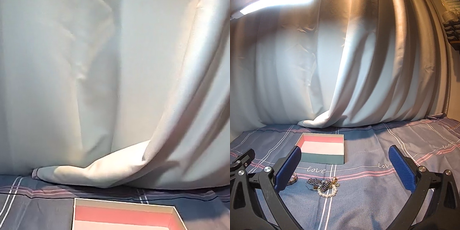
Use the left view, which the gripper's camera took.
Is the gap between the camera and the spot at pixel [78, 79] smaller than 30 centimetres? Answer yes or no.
No.
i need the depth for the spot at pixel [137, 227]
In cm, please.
The camera is 47.1 centimetres from the spot at pixel [137, 227].
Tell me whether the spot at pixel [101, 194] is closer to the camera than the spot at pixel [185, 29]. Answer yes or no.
No.
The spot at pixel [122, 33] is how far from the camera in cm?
It's about 49.7 centimetres away.
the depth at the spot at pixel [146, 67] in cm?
51.7 centimetres from the camera.
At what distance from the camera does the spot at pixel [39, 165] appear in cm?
Roughly 63.2 centimetres from the viewpoint.
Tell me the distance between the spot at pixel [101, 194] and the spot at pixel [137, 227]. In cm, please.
Straight line: 14.2 centimetres.
